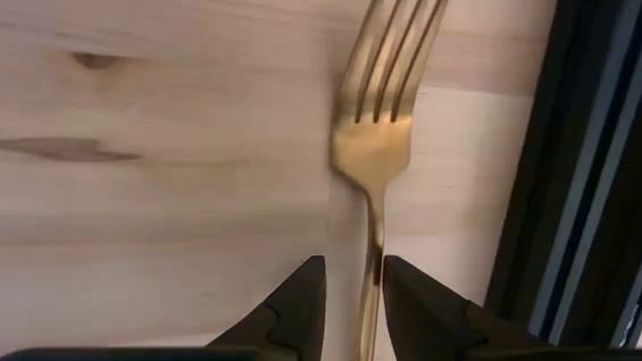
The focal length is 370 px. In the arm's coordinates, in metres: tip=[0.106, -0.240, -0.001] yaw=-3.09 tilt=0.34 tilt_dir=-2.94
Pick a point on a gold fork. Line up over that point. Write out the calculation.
Gold fork: pixel (377, 125)
Spot straight below the gripper: (342, 251)
Offset right in the image ≈ 0.005 m
Offset up in the image ≈ 0.042 m
Image right, in the arm's axes = (cos(yaw), sin(yaw)) = (cos(-3.09), sin(-3.09)) = (-0.999, -0.052)
Image up, in the arm's axes = (-sin(yaw), cos(yaw)) = (0.052, -0.999)
Move = offset right × image right + offset up × image up = 0.005 × (-0.999, -0.052) + 0.042 × (0.052, -0.999) = (-0.003, -0.042) m
Target = tip + move = (0.106, -0.240) + (-0.003, -0.042) = (0.103, -0.282) m
Distance to move = √((-0.003)² + (-0.042)²) = 0.042 m
Lined up before the move (within 0.02 m)? 0.042 ≥ 0.02, so no
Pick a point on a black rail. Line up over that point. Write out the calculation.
Black rail: pixel (600, 170)
Spot straight below the gripper: (342, 251)
Offset right in the image ≈ 0.098 m
Offset up in the image ≈ 0.023 m
Image right, in the arm's axes = (cos(yaw), sin(yaw)) = (cos(-3.09), sin(-3.09)) = (-0.999, -0.052)
Image up, in the arm's axes = (-sin(yaw), cos(yaw)) = (0.052, -0.999)
Move = offset right × image right + offset up × image up = 0.098 × (-0.999, -0.052) + 0.023 × (0.052, -0.999) = (-0.097, -0.028) m
Target = tip + move = (0.106, -0.240) + (-0.097, -0.028) = (0.009, -0.268) m
Distance to move = √((-0.097)² + (-0.028)²) = 0.101 m
Lined up before the move (within 0.02 m)? 0.101 ≥ 0.02, so no
